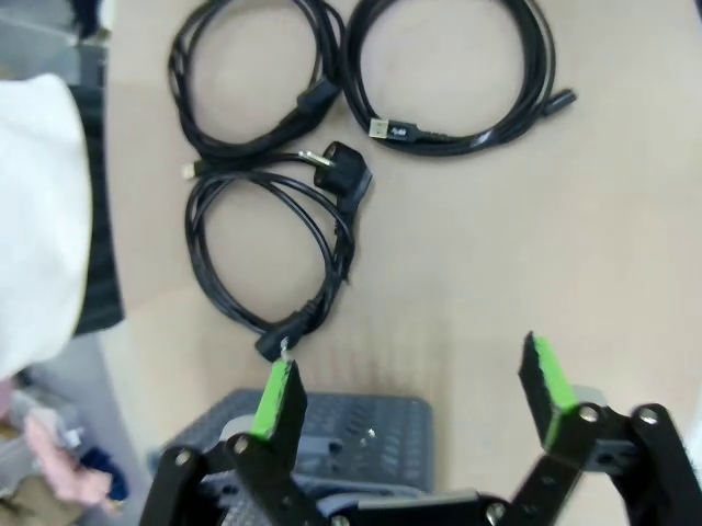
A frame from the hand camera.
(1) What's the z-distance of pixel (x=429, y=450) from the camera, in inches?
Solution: 10.5 in
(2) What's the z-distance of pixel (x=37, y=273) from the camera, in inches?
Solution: 12.7 in
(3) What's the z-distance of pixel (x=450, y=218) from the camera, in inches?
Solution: 11.7 in
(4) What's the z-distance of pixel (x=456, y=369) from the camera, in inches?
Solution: 12.5 in
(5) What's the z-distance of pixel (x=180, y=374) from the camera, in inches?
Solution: 15.2 in
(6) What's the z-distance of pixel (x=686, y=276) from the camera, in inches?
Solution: 10.1 in
